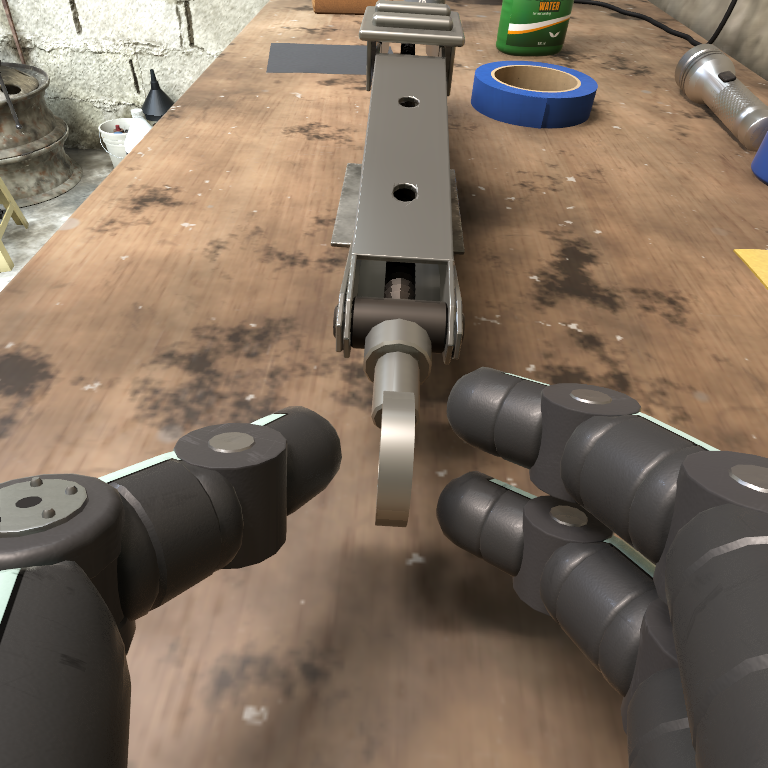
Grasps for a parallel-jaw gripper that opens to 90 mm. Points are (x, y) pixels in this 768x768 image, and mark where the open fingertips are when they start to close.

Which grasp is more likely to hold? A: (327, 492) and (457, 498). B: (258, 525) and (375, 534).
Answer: A

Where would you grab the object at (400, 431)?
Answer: [[337, 493], [447, 498]]

